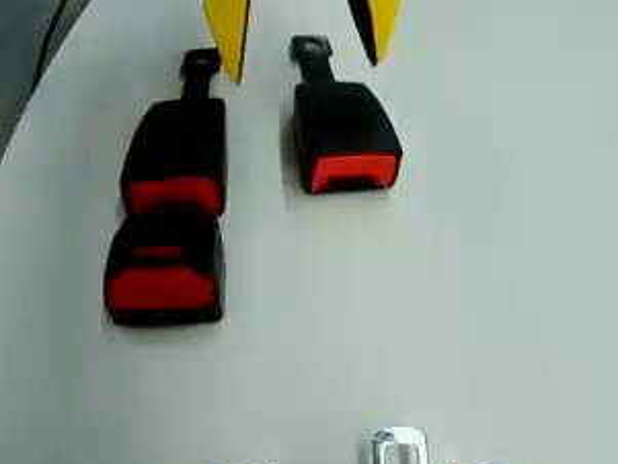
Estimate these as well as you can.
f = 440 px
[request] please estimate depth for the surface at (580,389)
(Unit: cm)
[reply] 18.3 centimeters
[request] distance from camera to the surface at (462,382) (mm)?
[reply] 184 millimeters
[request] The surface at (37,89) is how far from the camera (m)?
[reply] 0.283 meters
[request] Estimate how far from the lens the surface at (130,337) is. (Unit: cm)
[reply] 18.5 centimeters
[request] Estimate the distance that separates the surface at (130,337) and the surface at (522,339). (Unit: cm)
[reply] 19.1 centimeters
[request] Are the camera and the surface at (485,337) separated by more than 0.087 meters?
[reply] yes
